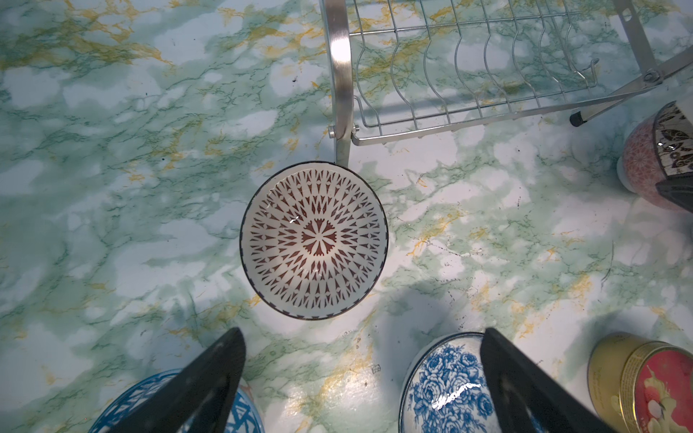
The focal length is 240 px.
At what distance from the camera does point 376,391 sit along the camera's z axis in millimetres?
232

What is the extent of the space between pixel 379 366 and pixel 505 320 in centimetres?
14.2

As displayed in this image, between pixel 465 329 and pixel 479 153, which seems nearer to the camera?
pixel 465 329

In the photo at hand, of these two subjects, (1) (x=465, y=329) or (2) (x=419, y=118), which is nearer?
(1) (x=465, y=329)

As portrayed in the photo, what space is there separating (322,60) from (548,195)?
307 mm

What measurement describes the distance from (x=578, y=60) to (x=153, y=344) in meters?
0.580

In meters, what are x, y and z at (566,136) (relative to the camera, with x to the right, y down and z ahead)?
(0.264, -0.079, 0.307)

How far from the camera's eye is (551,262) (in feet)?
0.908

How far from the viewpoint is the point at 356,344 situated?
23.7cm

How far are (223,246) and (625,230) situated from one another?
0.462 metres

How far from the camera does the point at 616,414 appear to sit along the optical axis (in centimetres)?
23.5

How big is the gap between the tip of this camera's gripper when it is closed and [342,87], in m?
0.120

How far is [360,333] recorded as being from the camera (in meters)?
0.239

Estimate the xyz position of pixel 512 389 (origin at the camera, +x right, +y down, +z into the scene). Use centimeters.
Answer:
(4.9, 5.6, 7.7)

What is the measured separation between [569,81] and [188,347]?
52.4 cm

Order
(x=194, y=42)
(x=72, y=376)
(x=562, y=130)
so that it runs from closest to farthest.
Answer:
1. (x=72, y=376)
2. (x=194, y=42)
3. (x=562, y=130)

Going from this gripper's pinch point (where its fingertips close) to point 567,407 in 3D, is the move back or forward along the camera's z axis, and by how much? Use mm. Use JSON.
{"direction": "back", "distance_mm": 35}

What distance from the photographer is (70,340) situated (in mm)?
209

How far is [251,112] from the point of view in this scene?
0.857ft

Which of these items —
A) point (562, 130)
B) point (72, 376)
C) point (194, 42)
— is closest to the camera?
point (72, 376)

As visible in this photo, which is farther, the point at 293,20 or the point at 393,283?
the point at 293,20

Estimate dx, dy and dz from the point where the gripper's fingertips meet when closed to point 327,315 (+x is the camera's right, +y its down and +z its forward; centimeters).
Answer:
(-2.2, 2.9, 8.8)

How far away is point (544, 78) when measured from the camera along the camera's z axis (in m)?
0.318

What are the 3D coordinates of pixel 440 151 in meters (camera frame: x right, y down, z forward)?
(0.096, -0.057, 0.282)

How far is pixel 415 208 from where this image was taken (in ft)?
0.875

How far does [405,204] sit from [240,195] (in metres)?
0.172

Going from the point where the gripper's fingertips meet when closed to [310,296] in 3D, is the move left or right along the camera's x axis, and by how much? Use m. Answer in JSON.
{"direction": "left", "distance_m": 0.039}
